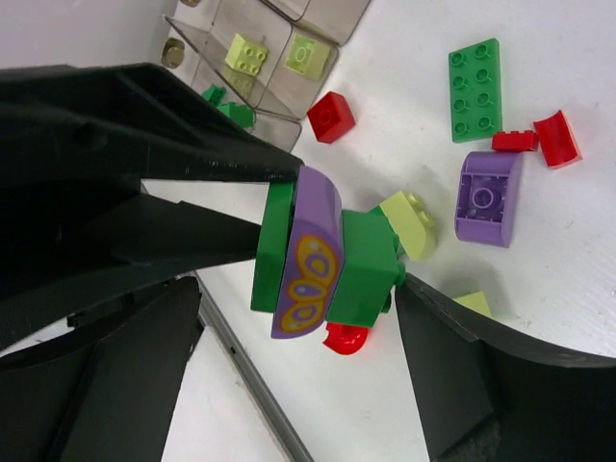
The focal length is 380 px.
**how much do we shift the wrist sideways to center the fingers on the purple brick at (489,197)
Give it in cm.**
My estimate is 12.0 cm right.

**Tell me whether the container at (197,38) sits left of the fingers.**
yep

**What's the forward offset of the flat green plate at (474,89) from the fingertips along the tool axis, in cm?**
Something like 15.7 cm.

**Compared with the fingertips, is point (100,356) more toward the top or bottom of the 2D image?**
Point (100,356) is closer to the bottom edge than the fingertips.

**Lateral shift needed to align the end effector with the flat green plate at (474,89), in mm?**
Close to 118 mm right.

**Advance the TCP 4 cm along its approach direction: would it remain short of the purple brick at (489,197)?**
yep

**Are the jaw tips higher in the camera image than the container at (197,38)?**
Nope.

